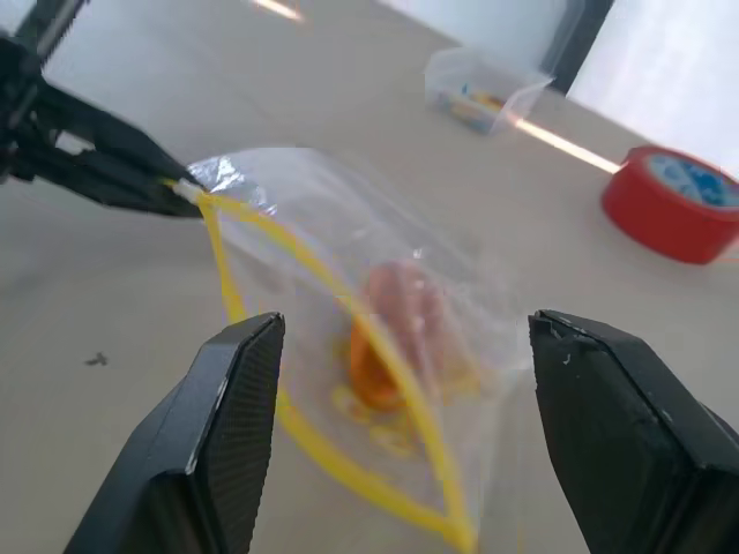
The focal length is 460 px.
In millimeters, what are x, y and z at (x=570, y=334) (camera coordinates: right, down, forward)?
(37, 10, 82)

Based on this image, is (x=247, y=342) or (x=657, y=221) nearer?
(x=247, y=342)

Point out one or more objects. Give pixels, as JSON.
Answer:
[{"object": "snack", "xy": [398, 329]}]

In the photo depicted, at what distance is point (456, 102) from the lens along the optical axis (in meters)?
0.480

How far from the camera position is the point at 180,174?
0.207 meters

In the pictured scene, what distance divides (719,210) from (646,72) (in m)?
0.532

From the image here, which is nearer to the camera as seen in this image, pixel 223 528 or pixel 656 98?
pixel 223 528

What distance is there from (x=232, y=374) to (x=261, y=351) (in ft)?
0.045

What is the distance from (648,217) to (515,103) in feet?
0.563

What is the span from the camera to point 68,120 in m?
0.193

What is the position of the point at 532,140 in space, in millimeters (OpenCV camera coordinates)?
(181, -149, 489)

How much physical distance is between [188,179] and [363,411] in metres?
0.134

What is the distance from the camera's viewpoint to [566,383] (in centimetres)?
8.0

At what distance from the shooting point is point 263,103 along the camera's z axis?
15.66 inches

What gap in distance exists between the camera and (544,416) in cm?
9.1

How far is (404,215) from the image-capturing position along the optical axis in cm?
32.6

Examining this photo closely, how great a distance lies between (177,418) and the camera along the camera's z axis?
2.47 inches
